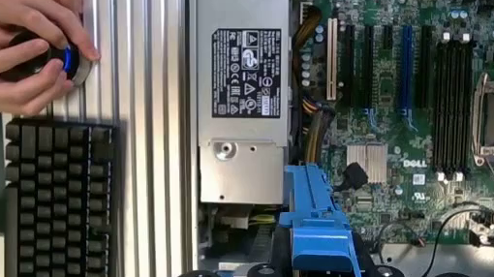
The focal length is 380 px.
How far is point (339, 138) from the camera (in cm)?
42.9
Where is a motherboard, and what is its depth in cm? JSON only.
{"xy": [449, 88], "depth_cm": 41.8}
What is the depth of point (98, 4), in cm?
44.3
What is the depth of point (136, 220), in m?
0.465
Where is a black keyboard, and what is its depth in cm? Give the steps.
Location: (60, 168)
Edge pixels: (5, 240), (109, 242)
Size in the image = √((109 − 5)² + (242 − 240)²) = 104 px
Physical size ≈ 12.0 cm
Distance = focal length × physical size ÷ size in the image = 380 × 12.0 ÷ 104 = 43.8 cm
